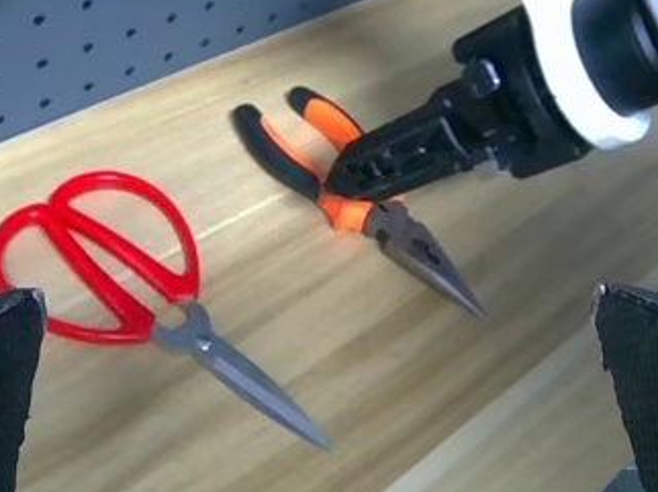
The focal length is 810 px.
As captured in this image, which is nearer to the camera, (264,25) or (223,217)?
(223,217)

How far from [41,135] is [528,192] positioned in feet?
0.82

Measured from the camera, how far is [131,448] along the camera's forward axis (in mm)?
297

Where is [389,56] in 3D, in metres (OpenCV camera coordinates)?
(0.034, -0.111, 0.476)

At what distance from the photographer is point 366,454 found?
317 millimetres

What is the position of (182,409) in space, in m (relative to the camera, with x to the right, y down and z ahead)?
(-0.058, 0.064, 0.311)

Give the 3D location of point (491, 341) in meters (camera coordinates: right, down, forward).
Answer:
(0.070, 0.043, 0.364)

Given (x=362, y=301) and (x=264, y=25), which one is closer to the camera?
(x=362, y=301)

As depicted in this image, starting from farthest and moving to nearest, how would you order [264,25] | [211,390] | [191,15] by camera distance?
[264,25] → [191,15] → [211,390]

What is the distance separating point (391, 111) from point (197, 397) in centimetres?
20.6

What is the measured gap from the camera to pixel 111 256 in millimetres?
349

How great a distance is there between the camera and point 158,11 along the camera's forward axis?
0.39m

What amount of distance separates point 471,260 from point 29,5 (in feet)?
0.76

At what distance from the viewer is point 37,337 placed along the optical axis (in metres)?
0.10

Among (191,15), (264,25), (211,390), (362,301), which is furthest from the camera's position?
(264,25)

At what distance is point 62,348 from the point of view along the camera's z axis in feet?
1.04

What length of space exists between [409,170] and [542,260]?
0.10 metres

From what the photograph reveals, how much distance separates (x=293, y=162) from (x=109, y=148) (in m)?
0.09

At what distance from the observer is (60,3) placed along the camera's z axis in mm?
342

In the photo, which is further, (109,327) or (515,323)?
(515,323)

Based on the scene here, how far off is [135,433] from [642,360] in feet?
0.78

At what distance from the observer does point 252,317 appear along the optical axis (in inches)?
13.59

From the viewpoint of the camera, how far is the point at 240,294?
351mm
